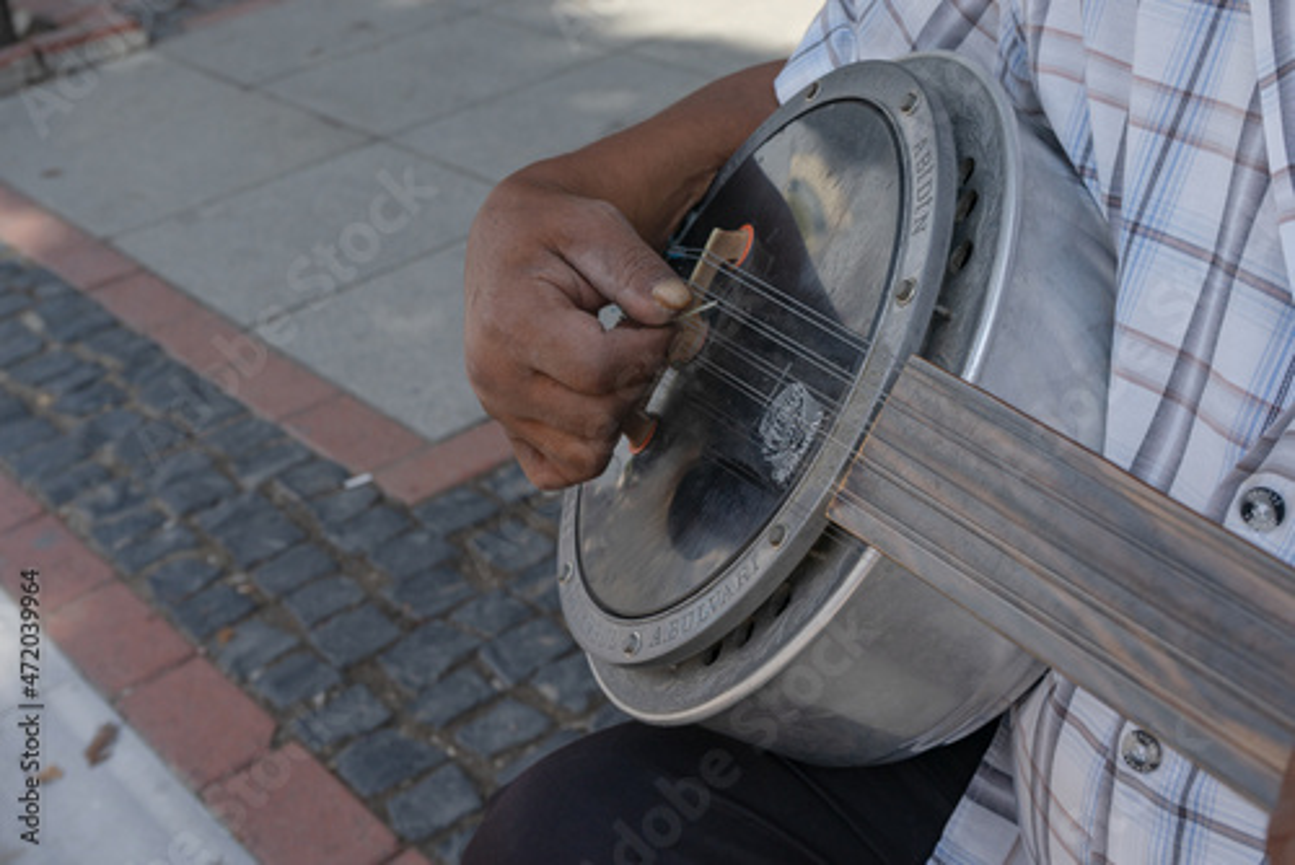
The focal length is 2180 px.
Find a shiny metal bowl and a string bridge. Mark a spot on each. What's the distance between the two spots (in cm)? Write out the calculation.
Shiny metal bowl: at (804, 397), depth: about 76.6 cm
String bridge: at (687, 332), depth: about 85.0 cm
Gap across the image: about 4.7 cm
Depth gap = 85.0 - 76.6 = 8.4 cm
Distance = sqrt(gap across the image^2 + depth gap^2) = sqrt(4.7^2 + 8.4^2) = 9.6 cm
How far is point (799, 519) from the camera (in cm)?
73.1
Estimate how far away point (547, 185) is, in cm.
89.1
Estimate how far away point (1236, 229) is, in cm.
69.8
